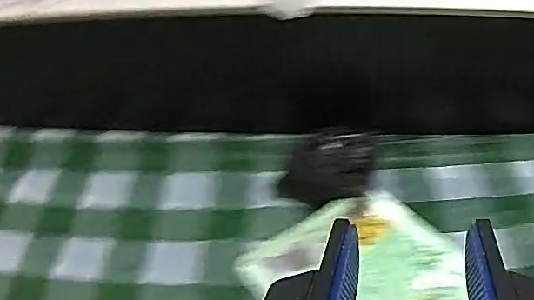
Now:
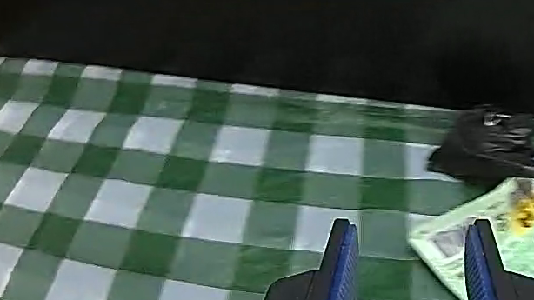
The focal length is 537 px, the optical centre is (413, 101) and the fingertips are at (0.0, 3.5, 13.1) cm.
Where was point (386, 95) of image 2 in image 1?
[243, 127]
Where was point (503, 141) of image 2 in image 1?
[343, 162]
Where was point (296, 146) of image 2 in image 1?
[152, 186]
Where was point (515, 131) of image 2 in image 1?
[358, 151]
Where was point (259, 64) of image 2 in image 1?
[129, 110]
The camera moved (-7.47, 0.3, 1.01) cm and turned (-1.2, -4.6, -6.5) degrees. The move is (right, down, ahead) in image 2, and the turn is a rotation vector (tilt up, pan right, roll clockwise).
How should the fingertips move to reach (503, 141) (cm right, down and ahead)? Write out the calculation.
Same point in image 1: (343, 162)
Lens distortion: small
Without the rotation = (343, 162) rotated by (1.2, 4.6, 6.5) degrees = (381, 144)
Shift in x = 381 - 503 = -122 px
Pixels from centre = 381 - 413 = -32 px
Depth = (focal length × move right - pixels from centre × move ahead) / shift = (537 × (-7.47) - (-32) × 1.01) / (-122) = (-4011.39 - (-32.32)) / (-122) = -3979.07 / (-122) = 32.6 cm
Right of the camera ≈ 5.6 cm
Down from the camera ≈ 2.5 cm
Offset = (right, down, depth) - fingertips = (5.6, 2.5, 32.6) - (0.0, 3.5, 13.1) = (5.6, -1.0, 19.5) cm
Between the fingers? no
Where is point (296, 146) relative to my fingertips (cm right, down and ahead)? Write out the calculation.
Same point in image 1: (152, 186)
Lens distortion: too large to triangulate
Depth ≈ 31.8 cm
Right of the camera ≈ -7.1 cm
Down from the camera ≈ 2.7 cm
Offset = (right, down, depth) - fingertips = (-7.1, 2.7, 31.8) - (0.0, 3.5, 13.1) = (-7.1, -0.8, 18.7) cm
Between the fingers? no
